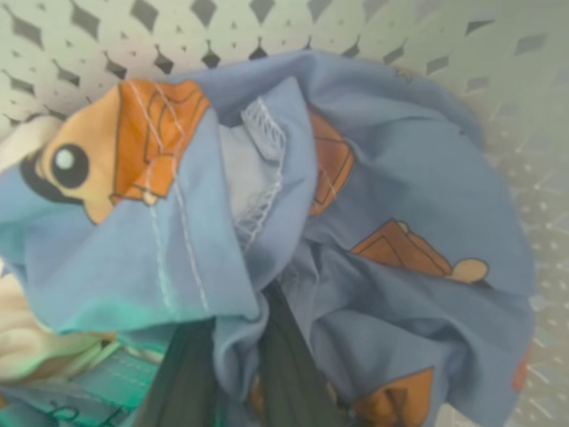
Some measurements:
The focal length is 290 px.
depth of pixel (494,20)	94 millimetres
camera-to-pixel (562,294) distance	141 millimetres
depth of pixel (537,405)	145 millimetres
